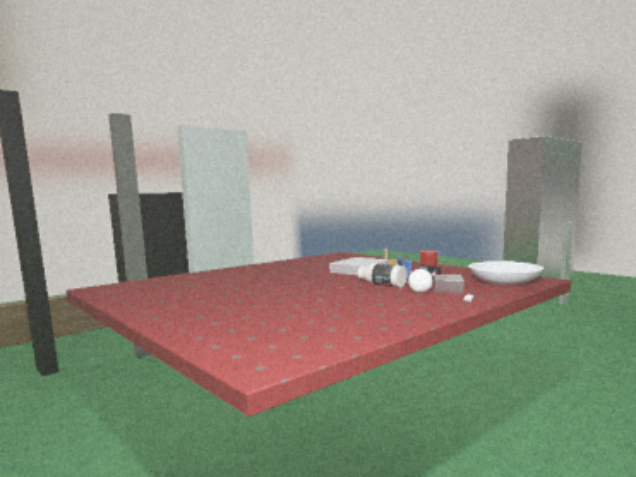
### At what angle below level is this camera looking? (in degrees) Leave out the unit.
6

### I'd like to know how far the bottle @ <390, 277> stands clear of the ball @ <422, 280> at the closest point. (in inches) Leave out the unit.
1.6

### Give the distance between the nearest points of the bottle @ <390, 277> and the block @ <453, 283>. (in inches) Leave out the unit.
2.5

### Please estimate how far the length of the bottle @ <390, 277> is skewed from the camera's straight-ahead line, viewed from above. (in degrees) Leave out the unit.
51

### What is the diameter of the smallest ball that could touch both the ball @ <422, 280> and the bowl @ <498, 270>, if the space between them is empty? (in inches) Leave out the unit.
5.0

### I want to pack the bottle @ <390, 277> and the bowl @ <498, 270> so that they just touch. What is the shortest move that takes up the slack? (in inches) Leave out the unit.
6.1

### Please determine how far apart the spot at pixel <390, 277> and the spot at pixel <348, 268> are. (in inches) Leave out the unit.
8.5

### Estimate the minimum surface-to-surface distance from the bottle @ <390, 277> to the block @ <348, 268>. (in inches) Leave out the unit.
3.0

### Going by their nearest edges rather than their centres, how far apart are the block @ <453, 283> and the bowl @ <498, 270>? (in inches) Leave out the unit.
1.5

